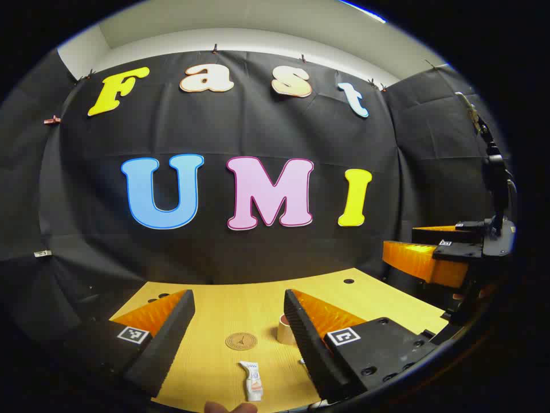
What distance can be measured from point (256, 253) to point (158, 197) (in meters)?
0.48

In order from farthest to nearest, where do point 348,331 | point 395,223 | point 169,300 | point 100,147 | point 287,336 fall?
point 395,223, point 100,147, point 287,336, point 169,300, point 348,331

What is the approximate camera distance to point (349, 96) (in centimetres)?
78.8

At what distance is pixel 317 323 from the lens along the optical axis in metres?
0.09

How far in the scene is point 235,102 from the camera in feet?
2.15

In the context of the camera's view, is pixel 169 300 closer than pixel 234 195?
Yes

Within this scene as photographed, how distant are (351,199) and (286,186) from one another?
326mm

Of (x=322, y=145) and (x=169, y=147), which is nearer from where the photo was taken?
(x=169, y=147)

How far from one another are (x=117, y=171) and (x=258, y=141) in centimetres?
60.1

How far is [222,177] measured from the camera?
67.0 centimetres

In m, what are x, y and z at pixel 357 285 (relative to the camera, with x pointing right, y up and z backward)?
(0.406, -0.408, -0.727)

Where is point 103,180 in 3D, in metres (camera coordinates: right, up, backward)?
(-0.682, 0.132, -0.496)

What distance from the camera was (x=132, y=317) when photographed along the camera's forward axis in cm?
6.7

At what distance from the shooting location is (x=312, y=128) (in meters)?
0.75

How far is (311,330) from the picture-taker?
0.08m

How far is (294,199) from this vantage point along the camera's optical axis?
757mm

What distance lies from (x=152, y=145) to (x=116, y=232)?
437 millimetres

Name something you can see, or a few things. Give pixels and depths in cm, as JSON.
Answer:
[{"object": "desk", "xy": [219, 310], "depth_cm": 53.7}]
